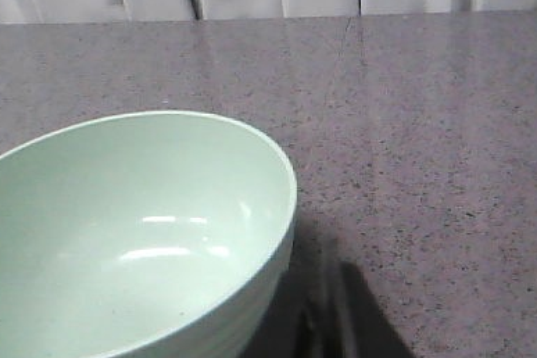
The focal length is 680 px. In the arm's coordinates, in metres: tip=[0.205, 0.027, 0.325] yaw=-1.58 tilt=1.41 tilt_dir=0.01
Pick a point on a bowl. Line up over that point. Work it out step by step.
Bowl: at (90, 261)
Where the gripper would land: below the image
Offset right in the image ~ -0.165 m
Offset up in the image ~ 0.245 m
Image right, in the arm's axes = (cos(yaw), sin(yaw)) = (cos(-1.58), sin(-1.58)) = (-0.009, -1.000)
Image up, in the arm's axes = (-sin(yaw), cos(yaw)) = (1.000, -0.009)
Move = offset right * image right + offset up * image up = -0.165 * (-0.009, -1.000) + 0.245 * (1.000, -0.009) = (0.246, 0.163) m
Goal = tip + move = (0.205, 0.027) + (0.246, 0.163) = (0.451, 0.190) m
Length of the move = sqrt(0.246**2 + 0.163**2) = 0.295 m
Lined up already (within 0.02 m)? 0.295 >= 0.02, so no
